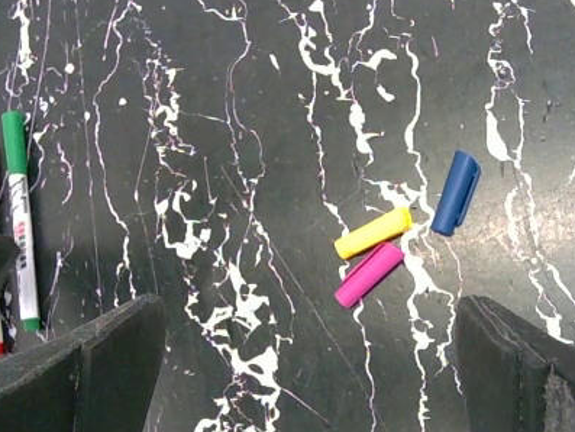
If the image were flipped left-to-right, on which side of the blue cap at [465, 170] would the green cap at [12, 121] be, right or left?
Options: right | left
right

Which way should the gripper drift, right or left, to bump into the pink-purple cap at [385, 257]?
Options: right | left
right

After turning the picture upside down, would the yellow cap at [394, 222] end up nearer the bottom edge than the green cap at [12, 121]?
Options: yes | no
no

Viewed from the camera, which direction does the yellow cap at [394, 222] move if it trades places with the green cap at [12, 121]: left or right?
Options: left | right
left

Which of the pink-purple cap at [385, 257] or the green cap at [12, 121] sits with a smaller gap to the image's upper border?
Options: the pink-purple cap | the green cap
the green cap

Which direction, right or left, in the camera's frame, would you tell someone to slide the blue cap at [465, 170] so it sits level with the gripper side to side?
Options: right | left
left

